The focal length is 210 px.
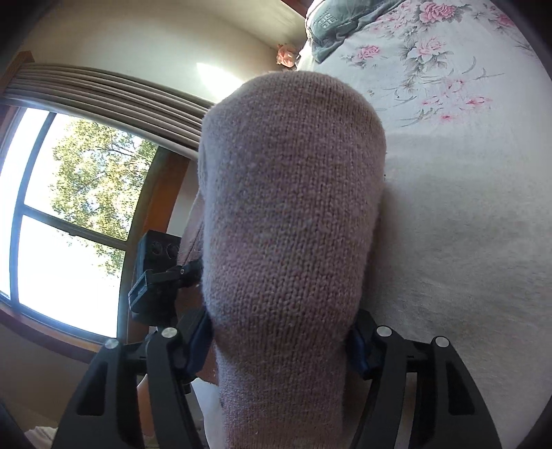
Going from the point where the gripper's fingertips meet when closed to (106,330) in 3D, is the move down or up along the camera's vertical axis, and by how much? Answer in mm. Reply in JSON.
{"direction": "down", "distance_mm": 580}

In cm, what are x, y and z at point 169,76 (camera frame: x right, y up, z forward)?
(-64.7, 96.0, 89.4)

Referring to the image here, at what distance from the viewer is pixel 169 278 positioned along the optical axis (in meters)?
0.162

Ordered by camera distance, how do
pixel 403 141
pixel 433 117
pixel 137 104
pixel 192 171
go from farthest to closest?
pixel 192 171 > pixel 137 104 > pixel 433 117 > pixel 403 141

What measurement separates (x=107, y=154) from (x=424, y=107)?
1428 mm

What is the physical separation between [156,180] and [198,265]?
1.123 metres

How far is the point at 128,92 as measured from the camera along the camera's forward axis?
2.330 feet

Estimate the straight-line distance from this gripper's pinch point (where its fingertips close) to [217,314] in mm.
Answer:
50

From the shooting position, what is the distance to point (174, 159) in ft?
3.483

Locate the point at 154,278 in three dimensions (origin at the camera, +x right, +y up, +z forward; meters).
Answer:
(-0.104, -0.037, 0.157)

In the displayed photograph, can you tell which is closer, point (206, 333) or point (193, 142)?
point (206, 333)

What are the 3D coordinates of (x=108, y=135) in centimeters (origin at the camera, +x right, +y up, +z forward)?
(-100.5, 59.9, 86.7)

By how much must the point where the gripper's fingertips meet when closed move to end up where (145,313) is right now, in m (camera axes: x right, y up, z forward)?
(-0.145, -0.050, 0.060)

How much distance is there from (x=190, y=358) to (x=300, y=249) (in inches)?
2.44

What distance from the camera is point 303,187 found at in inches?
3.18

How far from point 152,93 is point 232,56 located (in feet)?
2.491

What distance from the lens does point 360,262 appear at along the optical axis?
0.284 feet

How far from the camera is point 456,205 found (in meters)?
0.086

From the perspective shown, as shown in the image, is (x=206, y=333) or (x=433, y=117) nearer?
(x=206, y=333)

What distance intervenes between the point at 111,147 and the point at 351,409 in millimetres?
1444

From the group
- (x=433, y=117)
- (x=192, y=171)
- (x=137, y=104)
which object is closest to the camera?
(x=433, y=117)

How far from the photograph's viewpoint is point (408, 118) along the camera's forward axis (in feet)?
0.866

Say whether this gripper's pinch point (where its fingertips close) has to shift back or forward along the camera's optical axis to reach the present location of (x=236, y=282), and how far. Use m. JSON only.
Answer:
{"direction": "back", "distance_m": 0.046}

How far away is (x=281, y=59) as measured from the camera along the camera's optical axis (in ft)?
3.808

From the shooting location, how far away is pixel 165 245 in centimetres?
24.9

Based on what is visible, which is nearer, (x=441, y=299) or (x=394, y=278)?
(x=441, y=299)

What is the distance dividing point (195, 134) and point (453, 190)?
1133mm
